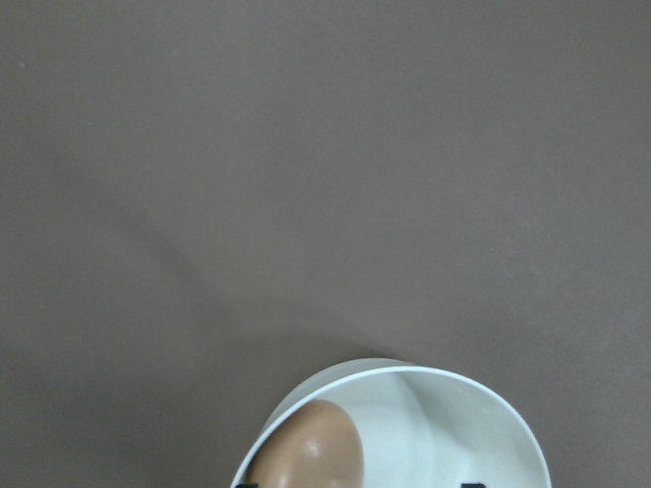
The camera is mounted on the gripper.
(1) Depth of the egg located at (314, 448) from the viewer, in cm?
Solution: 17 centimeters
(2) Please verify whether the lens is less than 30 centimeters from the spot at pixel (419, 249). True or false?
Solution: True
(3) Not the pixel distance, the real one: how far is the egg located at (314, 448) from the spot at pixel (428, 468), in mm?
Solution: 68 millimeters
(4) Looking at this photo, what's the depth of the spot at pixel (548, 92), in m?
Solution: 0.21 meters
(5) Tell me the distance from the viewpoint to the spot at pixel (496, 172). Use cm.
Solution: 21 centimeters
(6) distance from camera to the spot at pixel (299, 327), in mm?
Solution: 199 millimeters
